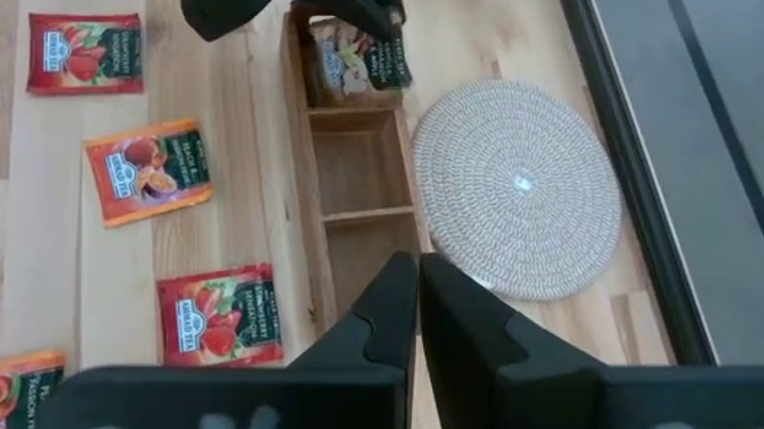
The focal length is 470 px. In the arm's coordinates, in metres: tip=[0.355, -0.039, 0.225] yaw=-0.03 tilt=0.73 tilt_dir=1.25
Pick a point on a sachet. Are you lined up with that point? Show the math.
Sachet: pixel (358, 57)
Going straight down, the gripper lands at: (299, 321)
Offset right in the image ~ 0.026 m
Offset up in the image ~ 0.180 m
Image right, in the arm's axes = (cos(yaw), sin(yaw)) = (cos(-0.03), sin(-0.03)) = (1.000, -0.030)
Image up, in the arm's axes = (-sin(yaw), cos(yaw)) = (0.030, 1.000)
Move = offset right * image right + offset up * image up = 0.026 * (1.000, -0.030) + 0.180 * (0.030, 1.000) = (0.031, 0.179) m
Goal = tip + move = (0.355, -0.039) + (0.031, 0.179) = (0.386, 0.140) m
Distance to move = sqrt(0.031**2 + 0.179**2) = 0.182 m
Lined up (within 0.02 m)? 0.182 >= 0.02, so no
